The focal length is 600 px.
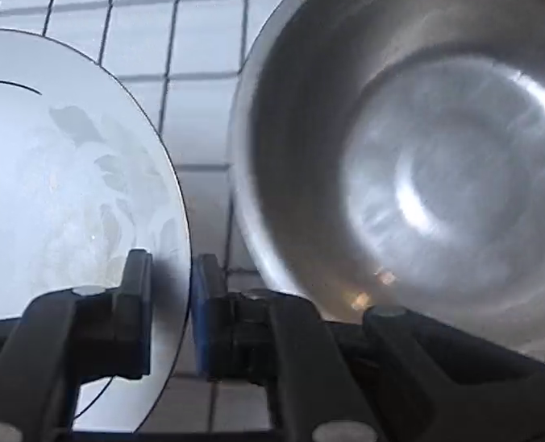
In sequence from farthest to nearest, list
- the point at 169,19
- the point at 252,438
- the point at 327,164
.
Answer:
the point at 169,19
the point at 327,164
the point at 252,438

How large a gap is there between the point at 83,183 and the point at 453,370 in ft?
0.401

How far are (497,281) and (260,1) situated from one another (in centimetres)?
17.8

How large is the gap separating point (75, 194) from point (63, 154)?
0.042 ft

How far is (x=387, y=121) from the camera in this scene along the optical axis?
26.9cm

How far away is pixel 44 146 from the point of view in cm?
17.1

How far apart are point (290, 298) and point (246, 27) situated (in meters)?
0.215

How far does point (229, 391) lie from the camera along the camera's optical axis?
0.249 metres

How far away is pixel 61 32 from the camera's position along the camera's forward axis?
0.304m

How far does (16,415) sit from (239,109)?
17.4 cm

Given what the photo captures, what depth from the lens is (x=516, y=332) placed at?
0.229m

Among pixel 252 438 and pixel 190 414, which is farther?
pixel 190 414

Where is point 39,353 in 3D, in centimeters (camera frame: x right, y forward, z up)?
(-3.1, 7.6, -1.9)

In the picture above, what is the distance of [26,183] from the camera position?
0.173 meters

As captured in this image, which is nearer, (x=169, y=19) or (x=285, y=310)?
(x=285, y=310)

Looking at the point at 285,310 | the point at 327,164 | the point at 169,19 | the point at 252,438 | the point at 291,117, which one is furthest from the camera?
the point at 169,19

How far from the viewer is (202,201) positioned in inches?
10.69

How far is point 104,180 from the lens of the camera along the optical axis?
166 millimetres

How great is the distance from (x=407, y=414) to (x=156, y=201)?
101 millimetres

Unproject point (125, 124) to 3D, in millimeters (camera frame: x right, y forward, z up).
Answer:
(-40, 161, 26)

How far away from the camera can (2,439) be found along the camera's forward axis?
0.183 ft

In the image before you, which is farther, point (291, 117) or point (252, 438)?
point (291, 117)

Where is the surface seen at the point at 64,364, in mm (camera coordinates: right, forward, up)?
(-27, 77, -20)
